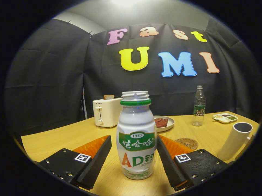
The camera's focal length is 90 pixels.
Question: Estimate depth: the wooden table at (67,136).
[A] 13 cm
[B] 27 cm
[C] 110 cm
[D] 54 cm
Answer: [B] 27 cm

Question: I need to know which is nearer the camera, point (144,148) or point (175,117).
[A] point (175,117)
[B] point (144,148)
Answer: [B] point (144,148)

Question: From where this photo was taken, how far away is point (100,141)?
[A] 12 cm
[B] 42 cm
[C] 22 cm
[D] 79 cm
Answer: [A] 12 cm

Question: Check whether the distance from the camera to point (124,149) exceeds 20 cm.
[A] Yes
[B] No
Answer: [B] No

